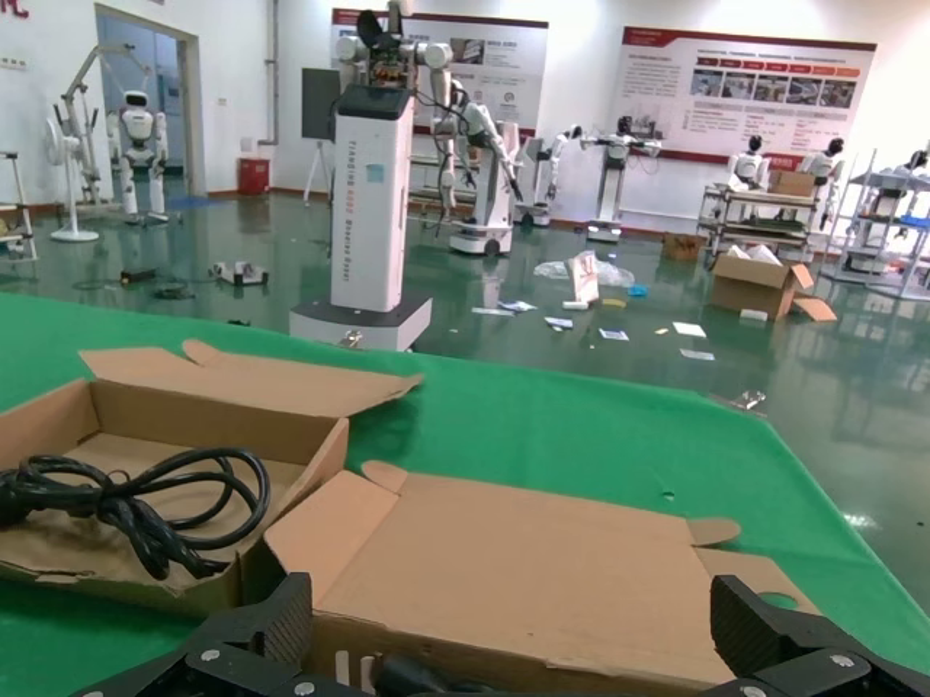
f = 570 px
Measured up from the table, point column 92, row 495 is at 1.9 inches.
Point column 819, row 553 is 0.0 inches above the table.
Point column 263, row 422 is 1.4 inches above the table.
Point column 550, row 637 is 1.8 inches above the table.
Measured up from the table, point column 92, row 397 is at 1.4 inches.
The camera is 11.1 inches above the table.
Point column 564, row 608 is 1.5 inches above the table.
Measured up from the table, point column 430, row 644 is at 2.0 inches.
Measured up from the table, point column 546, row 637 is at 1.9 inches.
